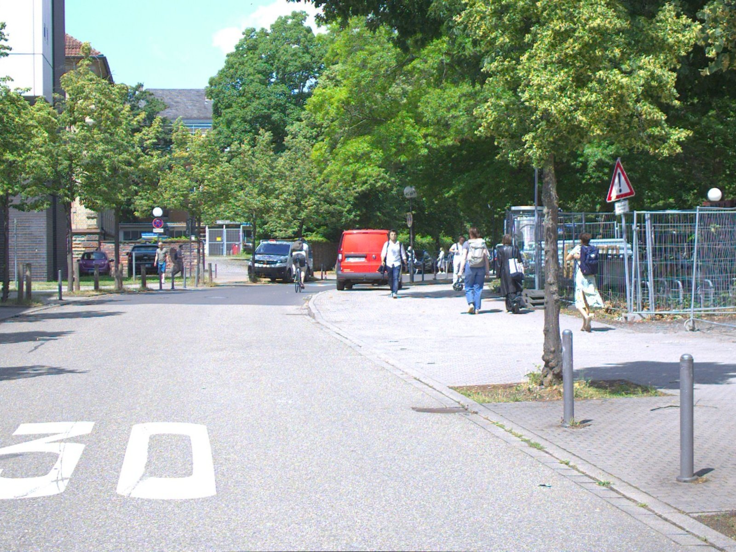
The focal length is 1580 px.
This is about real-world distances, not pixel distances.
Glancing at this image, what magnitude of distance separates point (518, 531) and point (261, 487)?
1989 mm

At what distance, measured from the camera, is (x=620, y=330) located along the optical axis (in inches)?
1040

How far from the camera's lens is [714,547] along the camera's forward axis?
27.0ft

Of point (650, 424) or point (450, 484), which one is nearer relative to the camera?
point (450, 484)

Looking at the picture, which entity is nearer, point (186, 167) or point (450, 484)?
point (450, 484)

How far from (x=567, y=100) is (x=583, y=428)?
3.04 metres

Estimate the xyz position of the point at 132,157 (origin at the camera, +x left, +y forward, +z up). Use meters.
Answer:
(6.99, 46.55, 3.50)

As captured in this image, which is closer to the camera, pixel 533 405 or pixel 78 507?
pixel 78 507

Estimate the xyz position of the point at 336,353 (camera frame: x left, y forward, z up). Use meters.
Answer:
(0.44, 22.05, -1.08)

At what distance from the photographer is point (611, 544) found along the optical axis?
8.19 m

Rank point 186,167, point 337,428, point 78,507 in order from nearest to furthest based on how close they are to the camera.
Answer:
point 78,507
point 337,428
point 186,167

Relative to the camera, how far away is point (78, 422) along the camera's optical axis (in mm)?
13197

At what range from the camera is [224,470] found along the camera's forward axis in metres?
10.6

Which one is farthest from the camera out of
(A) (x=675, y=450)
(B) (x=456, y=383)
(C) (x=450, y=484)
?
(B) (x=456, y=383)

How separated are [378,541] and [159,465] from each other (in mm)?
3068

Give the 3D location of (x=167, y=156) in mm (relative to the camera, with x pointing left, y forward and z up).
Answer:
(6570, 51477, 3873)

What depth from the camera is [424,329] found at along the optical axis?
89.7 ft

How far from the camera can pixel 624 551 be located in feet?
26.5

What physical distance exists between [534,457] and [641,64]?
4.80 m

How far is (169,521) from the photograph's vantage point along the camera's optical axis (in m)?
8.59

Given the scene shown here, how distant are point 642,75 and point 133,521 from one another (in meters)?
7.93

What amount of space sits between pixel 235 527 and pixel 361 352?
550 inches

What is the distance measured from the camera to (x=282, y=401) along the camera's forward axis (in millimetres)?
15383
